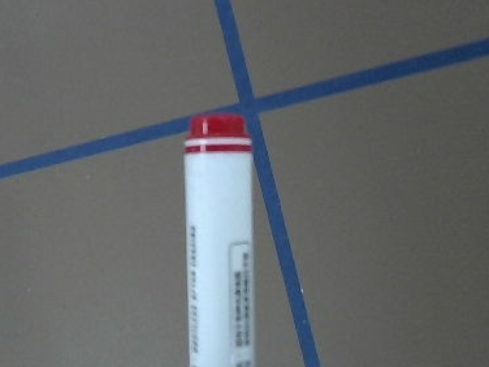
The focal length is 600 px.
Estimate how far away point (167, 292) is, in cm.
42.9
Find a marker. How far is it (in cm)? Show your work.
Location: (219, 143)
Edge pixels: (188, 311), (252, 310)
Span in the image = sqrt((252 - 188)^2 + (311 - 310)^2) = 64 px
Actual span: about 1.4 cm
Distance from the camera = focal length * actual span / span in the image = 600 * 1.4 / 64 = 13.1 cm
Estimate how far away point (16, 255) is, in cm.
45.5
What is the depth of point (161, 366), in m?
0.44
